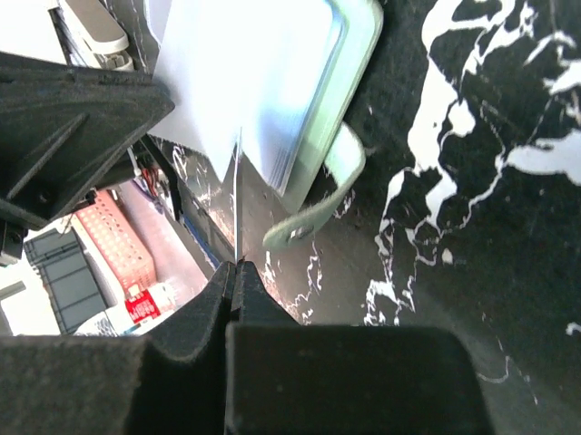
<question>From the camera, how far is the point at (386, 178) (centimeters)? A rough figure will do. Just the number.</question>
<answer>13</answer>
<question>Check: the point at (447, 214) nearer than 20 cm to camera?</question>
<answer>Yep.</answer>
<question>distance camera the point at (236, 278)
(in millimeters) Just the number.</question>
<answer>118</answer>
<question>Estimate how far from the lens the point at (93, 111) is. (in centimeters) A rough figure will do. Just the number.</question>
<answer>15</answer>
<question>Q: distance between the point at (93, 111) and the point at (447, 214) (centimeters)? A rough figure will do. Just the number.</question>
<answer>14</answer>
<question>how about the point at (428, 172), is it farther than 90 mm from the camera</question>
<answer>Yep.</answer>
